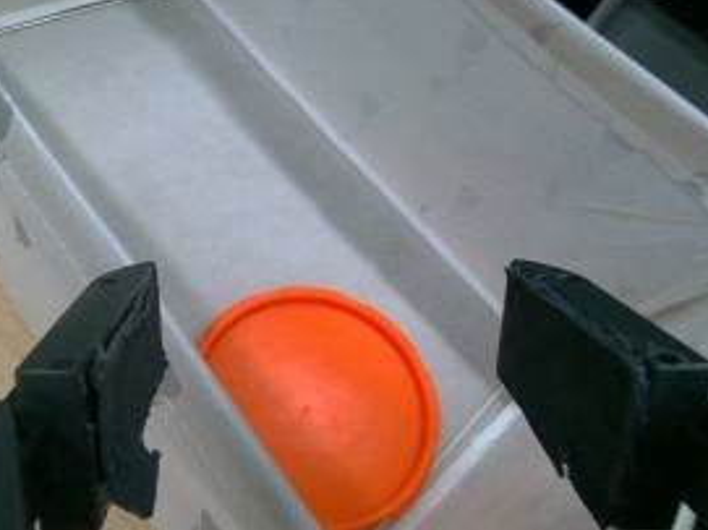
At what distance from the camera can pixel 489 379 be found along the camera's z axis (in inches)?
15.77

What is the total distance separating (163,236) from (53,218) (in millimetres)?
213

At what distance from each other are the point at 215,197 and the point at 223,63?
137 mm

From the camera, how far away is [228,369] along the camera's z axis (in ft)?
1.083

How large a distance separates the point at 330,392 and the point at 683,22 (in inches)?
59.42

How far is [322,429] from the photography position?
1.092 feet

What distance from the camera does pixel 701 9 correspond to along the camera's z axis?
1.491m

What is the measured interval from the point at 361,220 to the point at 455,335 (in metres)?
0.107

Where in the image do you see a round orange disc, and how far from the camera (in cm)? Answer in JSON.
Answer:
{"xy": [325, 403], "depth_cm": 34.0}

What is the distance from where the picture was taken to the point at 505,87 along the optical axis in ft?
1.154

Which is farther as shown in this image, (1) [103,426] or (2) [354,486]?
(2) [354,486]

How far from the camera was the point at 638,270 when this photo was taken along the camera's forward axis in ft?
1.146

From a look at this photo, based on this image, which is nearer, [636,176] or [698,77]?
[636,176]

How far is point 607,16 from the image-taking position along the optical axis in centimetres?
145.1

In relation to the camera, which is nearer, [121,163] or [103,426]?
[103,426]

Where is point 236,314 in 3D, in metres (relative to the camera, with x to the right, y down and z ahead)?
(-0.072, 0.030, 0.340)

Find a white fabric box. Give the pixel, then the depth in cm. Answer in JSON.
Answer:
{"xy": [568, 116], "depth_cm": 33.5}

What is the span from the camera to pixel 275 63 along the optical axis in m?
0.473

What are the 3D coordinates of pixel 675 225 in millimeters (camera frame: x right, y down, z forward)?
(169, -21, 324)
